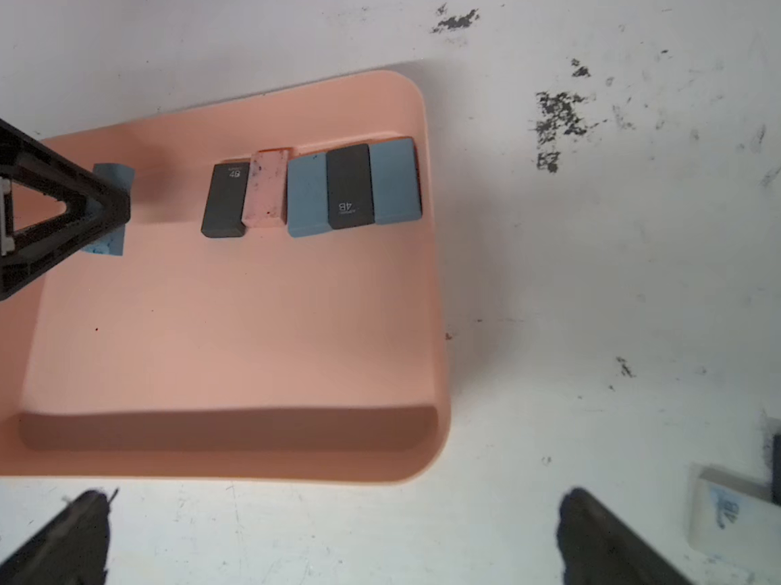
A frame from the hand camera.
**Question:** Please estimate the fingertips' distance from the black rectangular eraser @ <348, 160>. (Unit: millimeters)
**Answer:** About 196 mm.

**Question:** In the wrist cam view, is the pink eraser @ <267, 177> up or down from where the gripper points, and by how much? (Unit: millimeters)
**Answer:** Up by 5 mm.

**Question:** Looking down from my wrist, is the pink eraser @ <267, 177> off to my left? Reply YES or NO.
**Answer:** YES.

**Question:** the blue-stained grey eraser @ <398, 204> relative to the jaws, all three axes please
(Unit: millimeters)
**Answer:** Right by 33 mm, then up by 2 mm, then forward by 169 mm.

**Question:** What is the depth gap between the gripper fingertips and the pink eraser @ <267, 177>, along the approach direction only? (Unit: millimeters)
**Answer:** About 202 mm.

